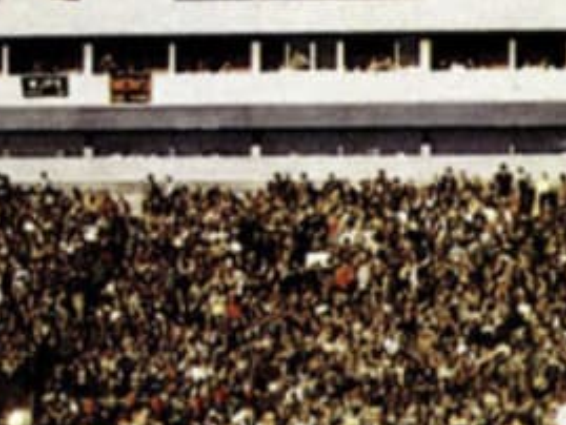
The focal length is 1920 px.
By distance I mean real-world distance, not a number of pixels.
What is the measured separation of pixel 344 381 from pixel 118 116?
23906 mm

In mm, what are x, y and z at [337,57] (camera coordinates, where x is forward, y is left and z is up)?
(61002, -1738, 4902)

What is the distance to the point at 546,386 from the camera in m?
38.9

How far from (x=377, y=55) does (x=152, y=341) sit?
1961 cm

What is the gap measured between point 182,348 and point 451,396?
6.70 m

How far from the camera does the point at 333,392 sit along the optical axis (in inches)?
1543

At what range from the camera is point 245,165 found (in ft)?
200

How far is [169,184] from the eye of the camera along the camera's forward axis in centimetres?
5913

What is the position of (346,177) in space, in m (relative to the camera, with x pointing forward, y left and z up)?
(60.17, -1.98, 1.09)

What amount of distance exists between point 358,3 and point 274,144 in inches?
206

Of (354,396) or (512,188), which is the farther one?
(512,188)

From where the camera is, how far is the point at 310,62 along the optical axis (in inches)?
2408

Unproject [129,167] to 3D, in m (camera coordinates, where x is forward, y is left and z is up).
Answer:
(61.52, 4.90, 1.44)

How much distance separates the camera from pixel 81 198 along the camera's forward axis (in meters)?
53.0

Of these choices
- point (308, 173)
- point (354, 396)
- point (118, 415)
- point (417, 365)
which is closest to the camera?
point (118, 415)

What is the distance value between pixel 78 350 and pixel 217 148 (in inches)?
714

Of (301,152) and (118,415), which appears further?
(301,152)

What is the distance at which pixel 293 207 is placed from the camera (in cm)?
5128

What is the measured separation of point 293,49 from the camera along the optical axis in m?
61.3

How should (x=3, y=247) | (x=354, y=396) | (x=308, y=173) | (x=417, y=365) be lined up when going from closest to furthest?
(x=354, y=396) → (x=417, y=365) → (x=3, y=247) → (x=308, y=173)

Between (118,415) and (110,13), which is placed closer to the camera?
(118,415)

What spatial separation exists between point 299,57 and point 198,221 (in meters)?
11.9

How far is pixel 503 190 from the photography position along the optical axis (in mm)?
51193
